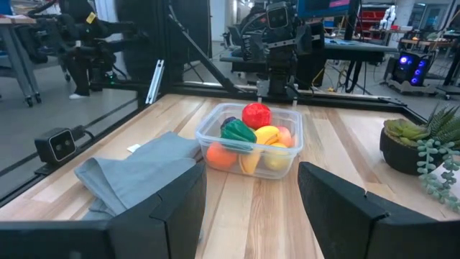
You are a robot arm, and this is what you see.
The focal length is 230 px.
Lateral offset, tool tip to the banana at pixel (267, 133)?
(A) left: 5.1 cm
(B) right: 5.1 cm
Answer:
B
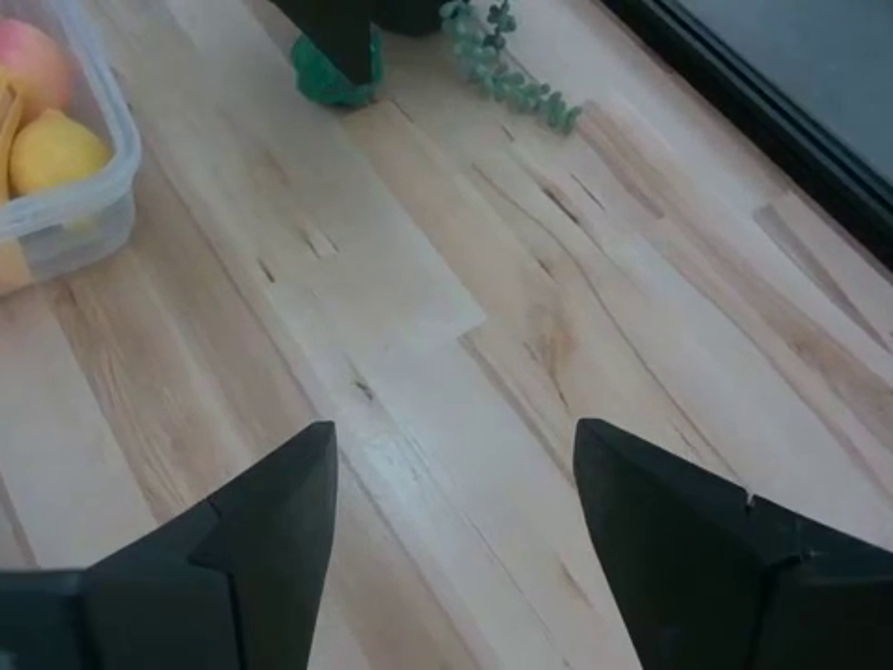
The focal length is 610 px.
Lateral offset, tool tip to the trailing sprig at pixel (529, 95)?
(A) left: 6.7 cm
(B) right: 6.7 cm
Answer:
B
